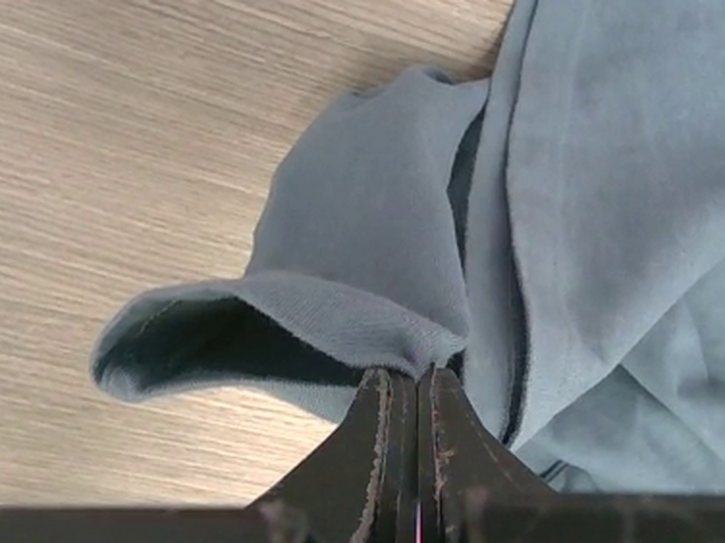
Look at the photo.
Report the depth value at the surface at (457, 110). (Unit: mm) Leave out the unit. 285
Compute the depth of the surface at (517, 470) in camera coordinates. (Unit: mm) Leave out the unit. 89
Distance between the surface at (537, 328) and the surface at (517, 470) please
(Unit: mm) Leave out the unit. 210
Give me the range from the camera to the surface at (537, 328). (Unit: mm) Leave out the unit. 292
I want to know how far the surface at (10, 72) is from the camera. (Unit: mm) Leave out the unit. 288
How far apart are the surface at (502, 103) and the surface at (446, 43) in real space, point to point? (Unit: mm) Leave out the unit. 32
